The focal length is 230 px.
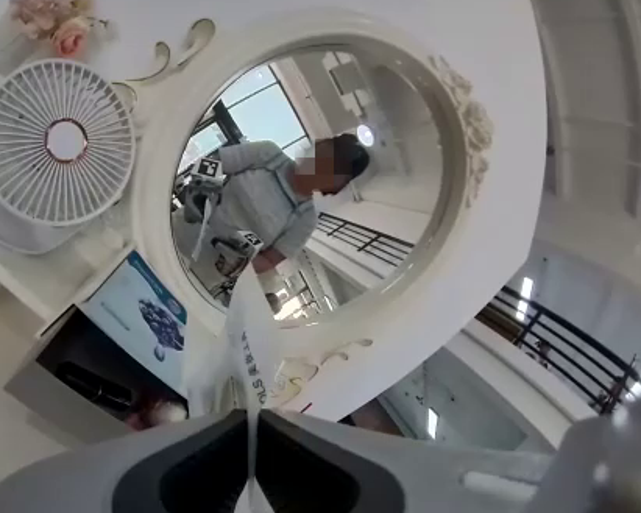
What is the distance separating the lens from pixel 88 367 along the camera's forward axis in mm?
121

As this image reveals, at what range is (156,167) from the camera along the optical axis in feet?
0.770

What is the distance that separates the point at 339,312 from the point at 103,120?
49.1cm

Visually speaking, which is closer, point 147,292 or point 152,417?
point 152,417

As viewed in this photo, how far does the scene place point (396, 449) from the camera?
6.1 centimetres

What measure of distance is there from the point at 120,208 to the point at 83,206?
85 millimetres

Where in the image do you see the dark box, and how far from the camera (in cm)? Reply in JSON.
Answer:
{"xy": [97, 379], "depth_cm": 12.3}

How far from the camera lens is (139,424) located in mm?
146

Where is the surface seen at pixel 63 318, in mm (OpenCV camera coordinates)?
(-182, 40, 100)

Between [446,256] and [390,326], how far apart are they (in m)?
0.202

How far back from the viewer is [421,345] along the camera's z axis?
2.290ft

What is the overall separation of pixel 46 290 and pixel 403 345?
2.405 feet

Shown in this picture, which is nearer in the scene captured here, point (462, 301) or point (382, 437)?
point (382, 437)

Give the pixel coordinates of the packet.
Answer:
[247, 364]

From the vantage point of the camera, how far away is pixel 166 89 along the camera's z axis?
0.216 metres

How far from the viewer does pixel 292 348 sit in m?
0.422

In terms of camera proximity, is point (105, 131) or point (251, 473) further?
point (105, 131)

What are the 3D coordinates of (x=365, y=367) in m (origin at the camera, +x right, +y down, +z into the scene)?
(0.126, 0.277, 0.577)

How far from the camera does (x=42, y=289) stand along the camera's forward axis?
0.129 m
